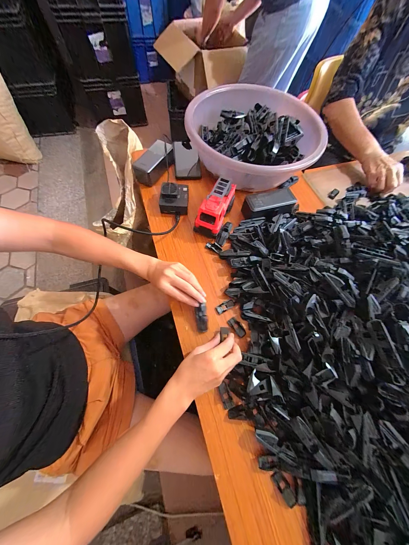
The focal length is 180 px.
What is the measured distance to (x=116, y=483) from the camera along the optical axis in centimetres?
23.7

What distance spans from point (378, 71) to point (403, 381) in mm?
890

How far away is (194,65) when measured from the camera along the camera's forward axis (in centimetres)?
112.0

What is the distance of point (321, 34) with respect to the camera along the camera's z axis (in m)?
1.499

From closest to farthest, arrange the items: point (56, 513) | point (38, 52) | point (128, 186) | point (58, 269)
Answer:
point (56, 513)
point (128, 186)
point (58, 269)
point (38, 52)

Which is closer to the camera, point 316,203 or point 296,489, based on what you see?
point 296,489

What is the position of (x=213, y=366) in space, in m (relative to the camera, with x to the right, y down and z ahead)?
(0.014, 0.148, 0.289)

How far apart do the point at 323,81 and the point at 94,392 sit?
1.360 metres

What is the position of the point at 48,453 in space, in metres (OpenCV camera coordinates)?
(-0.311, 0.361, 0.366)

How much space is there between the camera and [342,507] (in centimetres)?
25.5

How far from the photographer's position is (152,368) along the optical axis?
64.7cm

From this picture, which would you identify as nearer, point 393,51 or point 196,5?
point 393,51

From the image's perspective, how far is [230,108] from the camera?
54.7cm

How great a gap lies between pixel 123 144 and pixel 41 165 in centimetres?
140.9

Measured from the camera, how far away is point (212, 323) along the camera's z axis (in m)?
0.379

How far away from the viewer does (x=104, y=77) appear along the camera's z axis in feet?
4.861

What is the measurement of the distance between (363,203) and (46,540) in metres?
0.875

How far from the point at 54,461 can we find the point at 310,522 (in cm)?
47.3

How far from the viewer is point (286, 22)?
80.8cm

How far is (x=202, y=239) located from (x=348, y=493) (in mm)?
488

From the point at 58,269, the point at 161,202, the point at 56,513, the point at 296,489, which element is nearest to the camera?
the point at 56,513

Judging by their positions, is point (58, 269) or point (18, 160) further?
point (18, 160)

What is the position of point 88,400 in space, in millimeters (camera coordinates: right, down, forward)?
(-253, 280, 401)
